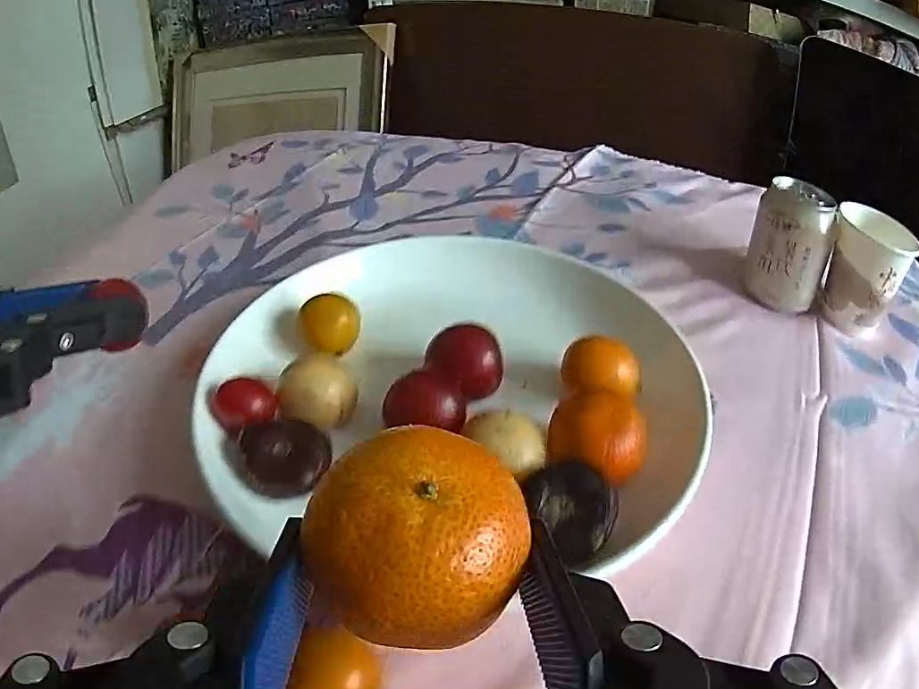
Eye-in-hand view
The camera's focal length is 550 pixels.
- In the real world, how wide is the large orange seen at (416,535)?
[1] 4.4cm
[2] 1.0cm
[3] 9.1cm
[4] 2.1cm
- 1
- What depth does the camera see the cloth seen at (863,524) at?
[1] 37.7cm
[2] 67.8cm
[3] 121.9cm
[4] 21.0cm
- 4
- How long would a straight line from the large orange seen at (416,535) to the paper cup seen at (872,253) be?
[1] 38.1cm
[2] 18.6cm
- 1
